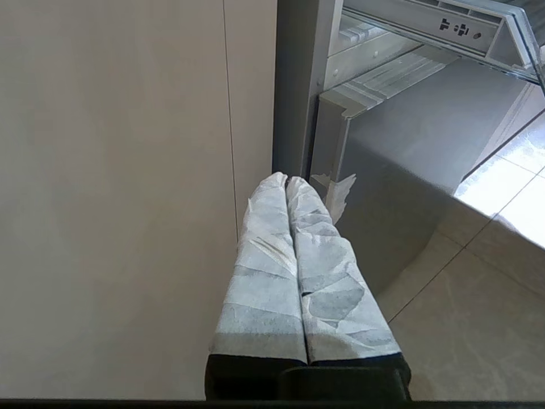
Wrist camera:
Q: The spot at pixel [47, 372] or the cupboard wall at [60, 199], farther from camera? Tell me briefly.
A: The spot at pixel [47, 372] is the more distant one.
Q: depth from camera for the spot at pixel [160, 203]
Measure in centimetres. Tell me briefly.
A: The spot at pixel [160, 203] sits about 40.5cm away.
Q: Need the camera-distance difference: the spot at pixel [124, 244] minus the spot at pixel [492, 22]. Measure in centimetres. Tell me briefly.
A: Looks like 5.6cm.
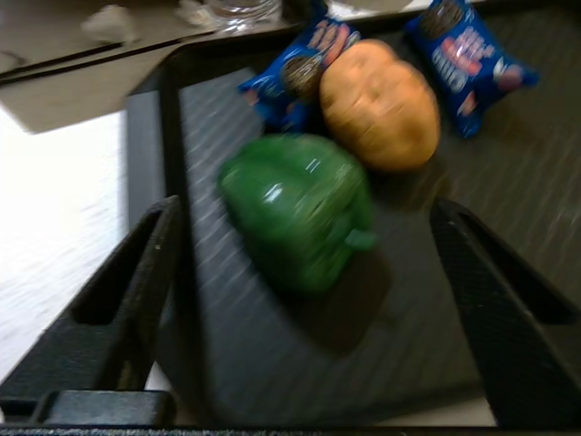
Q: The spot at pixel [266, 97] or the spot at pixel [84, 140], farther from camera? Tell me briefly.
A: The spot at pixel [84, 140] is the more distant one.
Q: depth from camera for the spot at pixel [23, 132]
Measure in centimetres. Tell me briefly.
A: The spot at pixel [23, 132] sits about 33.0cm away.
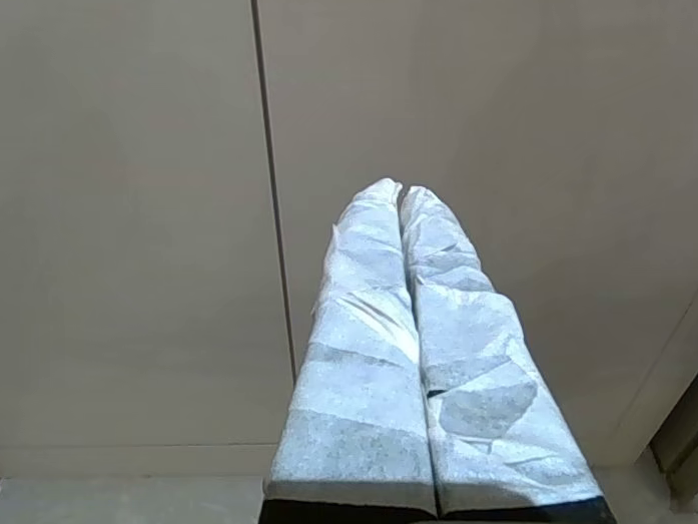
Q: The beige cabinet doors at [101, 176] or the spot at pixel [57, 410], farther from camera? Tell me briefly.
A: The spot at pixel [57, 410] is the more distant one.
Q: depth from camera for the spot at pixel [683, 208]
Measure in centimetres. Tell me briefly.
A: The spot at pixel [683, 208] sits about 64.0cm away.
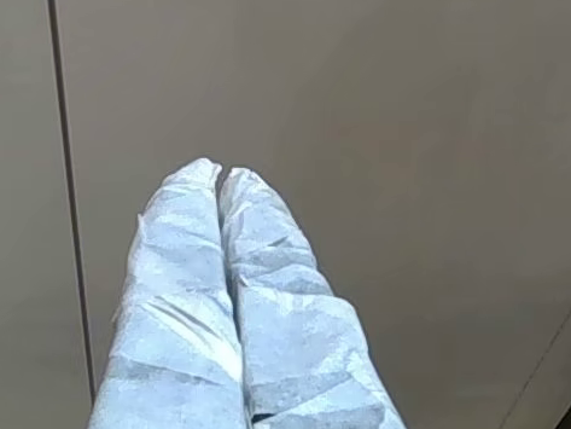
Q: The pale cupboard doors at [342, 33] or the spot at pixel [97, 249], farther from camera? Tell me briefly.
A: The spot at pixel [97, 249] is the more distant one.
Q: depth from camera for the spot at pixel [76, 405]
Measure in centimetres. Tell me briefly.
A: The spot at pixel [76, 405] sits about 84.1cm away.
